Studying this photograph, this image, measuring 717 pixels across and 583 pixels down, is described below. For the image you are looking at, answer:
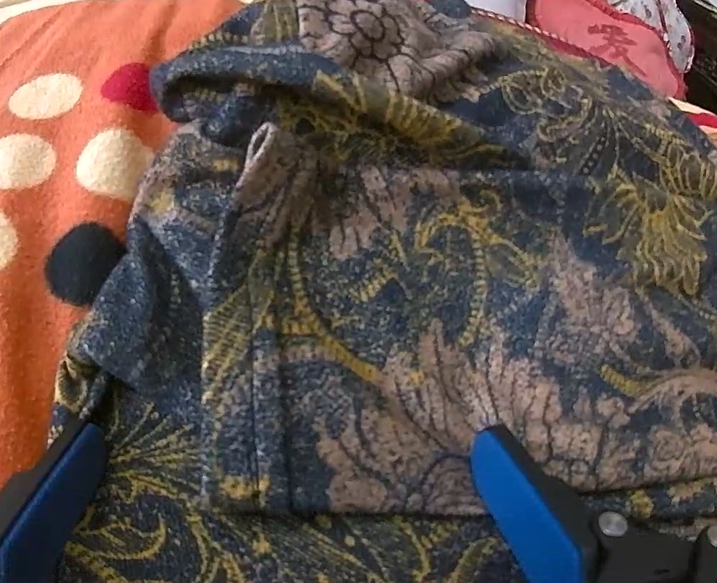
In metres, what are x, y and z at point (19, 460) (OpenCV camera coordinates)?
(-0.082, 0.043, 0.080)

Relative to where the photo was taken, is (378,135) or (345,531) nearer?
(345,531)

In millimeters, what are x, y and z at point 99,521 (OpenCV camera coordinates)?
(-57, 53, 78)

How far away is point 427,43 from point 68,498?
200 millimetres

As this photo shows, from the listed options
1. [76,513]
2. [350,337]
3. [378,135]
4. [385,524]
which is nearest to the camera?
[76,513]

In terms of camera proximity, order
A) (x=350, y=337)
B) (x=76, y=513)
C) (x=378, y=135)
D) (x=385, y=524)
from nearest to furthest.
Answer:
1. (x=76, y=513)
2. (x=385, y=524)
3. (x=350, y=337)
4. (x=378, y=135)

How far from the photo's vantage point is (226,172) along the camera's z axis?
0.417 ft

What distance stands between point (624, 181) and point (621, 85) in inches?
4.76

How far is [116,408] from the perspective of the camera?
0.096 meters

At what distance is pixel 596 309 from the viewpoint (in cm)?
13.6

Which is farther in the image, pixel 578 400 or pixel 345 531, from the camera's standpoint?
pixel 578 400

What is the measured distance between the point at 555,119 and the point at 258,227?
15.0 cm

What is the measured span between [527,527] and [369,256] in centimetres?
8.6

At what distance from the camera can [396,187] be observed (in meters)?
0.144

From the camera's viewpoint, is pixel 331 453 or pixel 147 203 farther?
pixel 147 203

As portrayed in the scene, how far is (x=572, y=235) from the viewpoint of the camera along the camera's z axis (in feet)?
0.492

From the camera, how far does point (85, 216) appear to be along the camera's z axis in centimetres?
12.5

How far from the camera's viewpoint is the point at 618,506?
0.104m

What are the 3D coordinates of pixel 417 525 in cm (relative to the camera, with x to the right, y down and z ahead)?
(1.6, 5.5, 9.5)

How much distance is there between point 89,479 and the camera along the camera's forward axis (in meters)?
0.081

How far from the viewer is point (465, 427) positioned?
113 mm

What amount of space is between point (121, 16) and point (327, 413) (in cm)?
22.1

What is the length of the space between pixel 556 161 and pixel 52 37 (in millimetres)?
253
